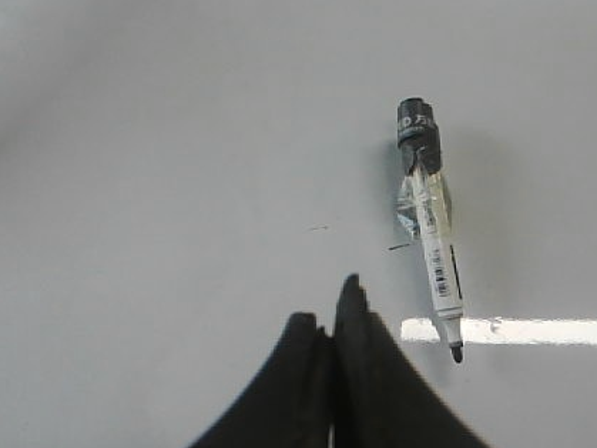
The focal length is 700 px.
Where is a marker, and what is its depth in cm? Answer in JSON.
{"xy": [416, 130], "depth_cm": 36.0}
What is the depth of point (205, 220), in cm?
38.0
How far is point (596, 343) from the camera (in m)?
0.365
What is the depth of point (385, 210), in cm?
38.2
